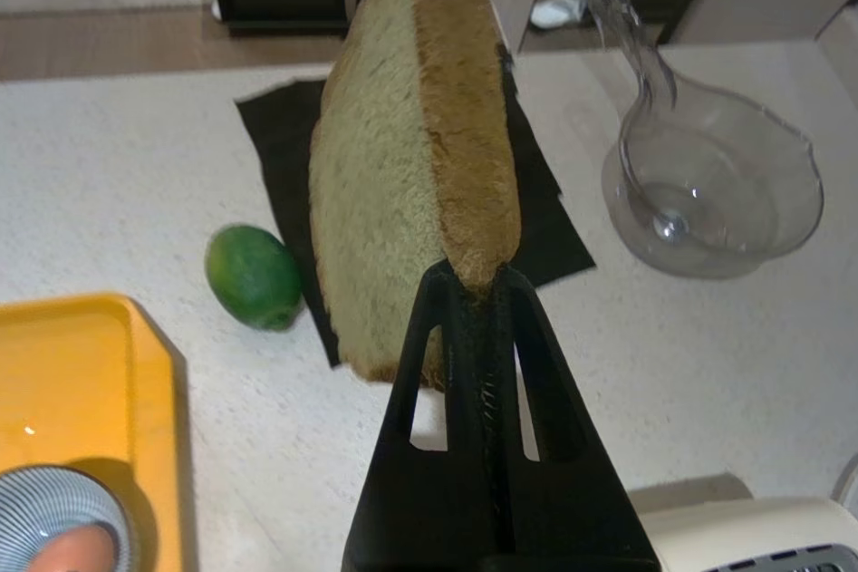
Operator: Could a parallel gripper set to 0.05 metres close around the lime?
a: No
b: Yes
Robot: a: No
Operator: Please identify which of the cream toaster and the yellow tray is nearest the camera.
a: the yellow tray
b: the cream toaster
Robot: b: the cream toaster
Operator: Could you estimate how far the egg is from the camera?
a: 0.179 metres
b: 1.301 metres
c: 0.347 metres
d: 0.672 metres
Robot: c: 0.347 metres
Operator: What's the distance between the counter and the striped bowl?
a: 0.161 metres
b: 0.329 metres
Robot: b: 0.329 metres
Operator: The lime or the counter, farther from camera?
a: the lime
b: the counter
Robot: b: the counter
